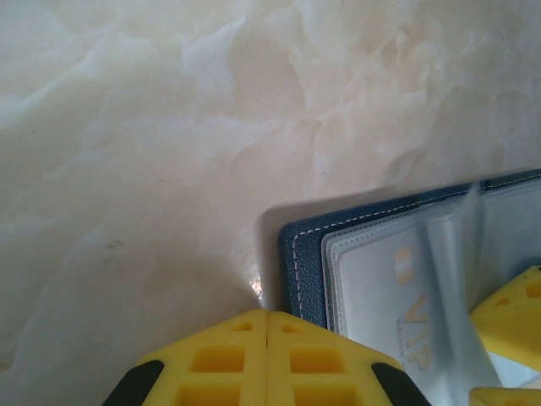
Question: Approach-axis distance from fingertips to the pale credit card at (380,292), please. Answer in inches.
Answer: ~0.4in

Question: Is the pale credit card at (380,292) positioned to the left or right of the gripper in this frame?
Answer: Right

